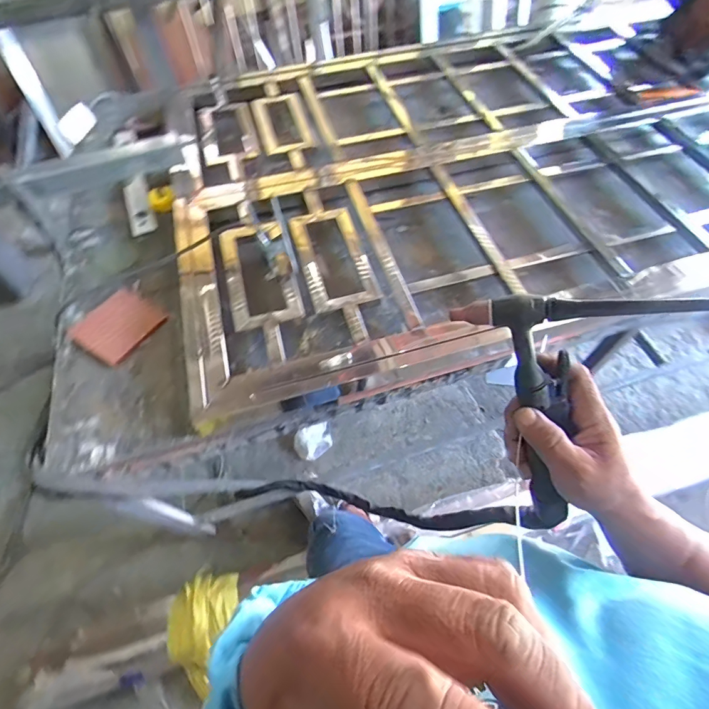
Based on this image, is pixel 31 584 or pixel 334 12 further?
pixel 334 12

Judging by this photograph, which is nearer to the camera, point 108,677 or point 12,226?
point 108,677

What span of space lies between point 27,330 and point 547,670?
2010mm

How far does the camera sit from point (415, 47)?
2000 millimetres

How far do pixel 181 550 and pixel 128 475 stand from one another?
0.699 meters

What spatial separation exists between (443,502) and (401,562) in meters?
1.101

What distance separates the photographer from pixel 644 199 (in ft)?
2.973

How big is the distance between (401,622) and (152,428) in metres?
0.654

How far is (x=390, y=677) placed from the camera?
0.102m

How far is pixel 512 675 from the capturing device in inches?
4.33

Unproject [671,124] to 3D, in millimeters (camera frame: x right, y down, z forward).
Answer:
(767, -555, 974)

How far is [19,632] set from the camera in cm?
107.4

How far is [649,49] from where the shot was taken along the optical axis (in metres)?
1.125

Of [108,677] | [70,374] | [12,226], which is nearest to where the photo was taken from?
[70,374]

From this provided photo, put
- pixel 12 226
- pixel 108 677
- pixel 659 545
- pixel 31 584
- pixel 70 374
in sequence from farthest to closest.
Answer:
pixel 12 226 > pixel 31 584 > pixel 108 677 > pixel 70 374 > pixel 659 545

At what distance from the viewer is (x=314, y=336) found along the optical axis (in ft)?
2.547

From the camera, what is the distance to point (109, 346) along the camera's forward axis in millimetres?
759

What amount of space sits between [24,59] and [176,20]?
654 mm

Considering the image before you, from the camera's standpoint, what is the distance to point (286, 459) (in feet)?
4.294

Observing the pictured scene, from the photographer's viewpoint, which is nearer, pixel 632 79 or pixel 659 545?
pixel 659 545

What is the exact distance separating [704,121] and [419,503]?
4.129 ft

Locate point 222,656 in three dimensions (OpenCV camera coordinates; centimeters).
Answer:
(-6.4, 14.5, 19.3)

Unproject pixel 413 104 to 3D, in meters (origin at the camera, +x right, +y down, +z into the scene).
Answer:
(0.165, -0.701, 1.132)
